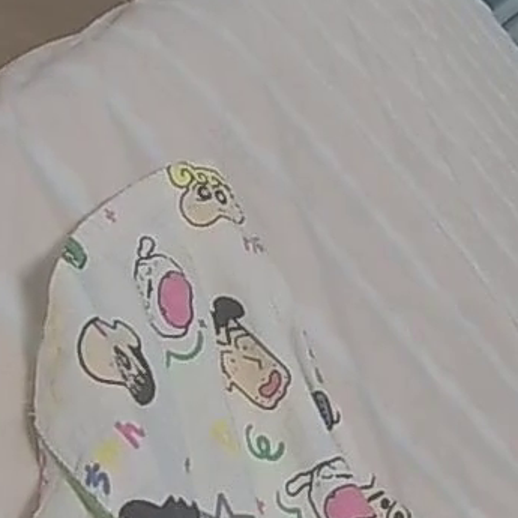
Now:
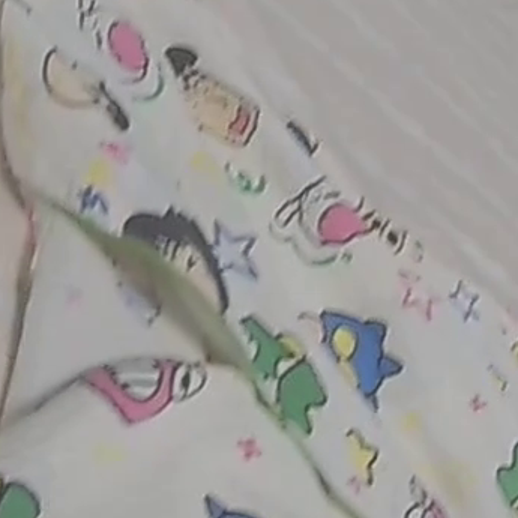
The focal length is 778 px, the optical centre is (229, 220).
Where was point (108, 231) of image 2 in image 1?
[106, 510]
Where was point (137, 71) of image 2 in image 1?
[178, 327]
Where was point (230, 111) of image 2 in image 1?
[263, 373]
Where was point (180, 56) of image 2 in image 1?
[227, 309]
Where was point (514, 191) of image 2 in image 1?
out of view
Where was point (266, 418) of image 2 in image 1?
out of view
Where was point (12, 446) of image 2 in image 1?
out of view
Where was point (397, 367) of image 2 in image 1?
out of view
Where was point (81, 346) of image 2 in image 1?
out of view
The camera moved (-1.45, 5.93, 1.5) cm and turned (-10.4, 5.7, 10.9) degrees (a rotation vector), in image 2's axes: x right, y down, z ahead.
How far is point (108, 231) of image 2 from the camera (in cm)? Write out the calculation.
In image 1: (106, 510)
Lens distortion: too large to triangulate
Depth by eye: about 25.5 cm
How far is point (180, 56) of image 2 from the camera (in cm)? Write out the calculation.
In image 1: (227, 309)
Lens distortion: small
Corrected for the turn = (227, 309) rotated by (10.4, -5.7, -10.9) degrees = (153, 174)
Disparity in y = 174 - 56 = 118 px
Pixels from centre = 174 - 220 = -46 px
Depth = (focal length * move down - pixels from centre * move ahead) / disparity = (778 * 5.93 - (-46) * 1.5) / 118 = (4613.54 - (-69)) / 118 = 4682.54 / 118 = 39.7 cm
